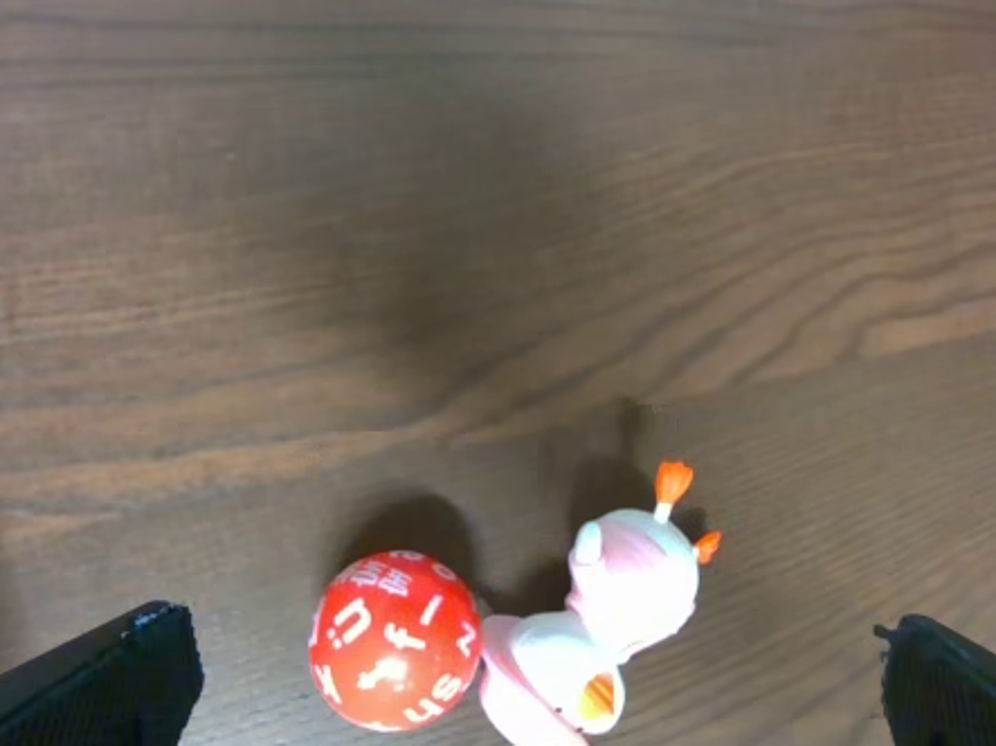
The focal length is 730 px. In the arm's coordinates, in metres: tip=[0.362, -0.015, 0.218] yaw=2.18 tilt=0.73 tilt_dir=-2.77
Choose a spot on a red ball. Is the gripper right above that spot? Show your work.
Red ball: at (394, 643)
Where the gripper would land: (431, 631)
Error right in the image ≈ -0.012 m
Error up in the image ≈ -0.004 m
Image right, in the arm's axes = (cos(yaw), sin(yaw)) = (cos(2.18), sin(2.18)) = (-0.572, 0.820)
Image up, in the arm's axes = (-sin(yaw), cos(yaw)) = (-0.820, -0.572)
Move = error right × image right + error up × image up = -0.012 × (-0.572, 0.820) + (-0.004) × (-0.820, -0.572) = (0.010, -0.008) m
Goal = tip + move = (0.362, -0.015) + (0.010, -0.008) = (0.372, -0.023) m
Distance to move = √(0.010² + (-0.008)²) = 0.013 m
Lined up (within 0.02 m)? 0.013 < 0.02, so yes
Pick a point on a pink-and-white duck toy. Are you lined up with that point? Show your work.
Pink-and-white duck toy: at (554, 652)
Where the gripper would land: (431, 631)
Error right in the image ≈ 0.048 m
Error up in the image ≈ -0.008 m
Image right, in the arm's axes = (cos(yaw), sin(yaw)) = (cos(2.18), sin(2.18)) = (-0.572, 0.820)
Image up, in the arm's axes = (-sin(yaw), cos(yaw)) = (-0.820, -0.572)
Move = error right × image right + error up × image up = 0.048 × (-0.572, 0.820) + (-0.008) × (-0.820, -0.572) = (-0.021, 0.044) m
Goal = tip + move = (0.362, -0.015) + (-0.021, 0.044) = (0.341, 0.029) m
Distance to move = √((-0.021)² + 0.044²) = 0.049 m
Lined up (within 0.02 m)? 0.049 ≥ 0.02, so no
